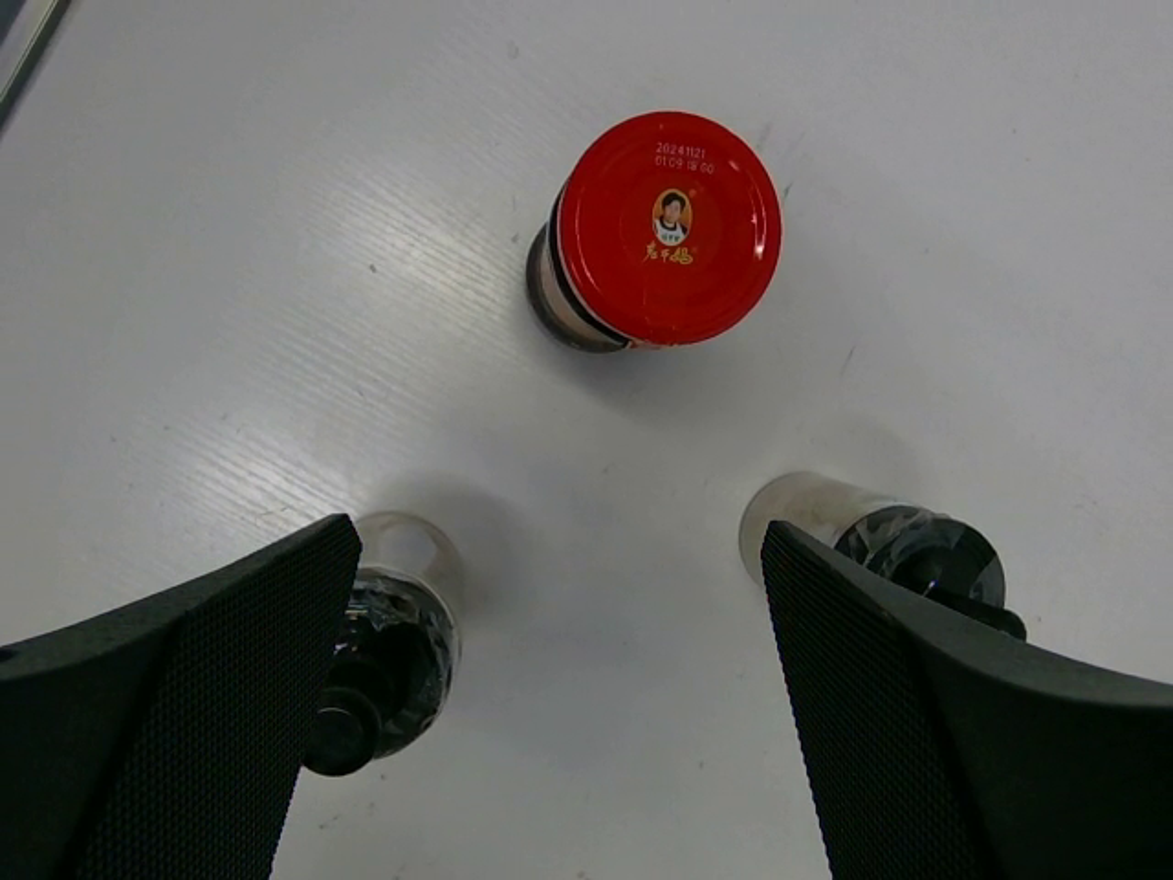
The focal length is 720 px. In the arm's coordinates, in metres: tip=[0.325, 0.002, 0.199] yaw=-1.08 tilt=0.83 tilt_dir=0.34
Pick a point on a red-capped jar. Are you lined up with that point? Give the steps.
Red-capped jar: at (657, 248)
Where the gripper would land if lowered vertically: (506, 455)
Offset right in the image ≈ 0.034 m
Offset up in the image ≈ 0.070 m
Image right, in the arm's axes = (cos(yaw), sin(yaw)) = (cos(-1.08), sin(-1.08)) = (0.471, -0.882)
Image up, in the arm's axes = (-sin(yaw), cos(yaw)) = (0.882, 0.471)
Move = offset right * image right + offset up * image up = 0.034 * (0.471, -0.882) + 0.070 * (0.882, 0.471) = (0.078, 0.003) m
Target = tip + move = (0.325, 0.002) + (0.078, 0.003) = (0.403, 0.005) m
Distance to move = sqrt(0.078^2 + 0.003^2) = 0.078 m
Lined up (within 0.02 m)? 0.078 >= 0.02, so no
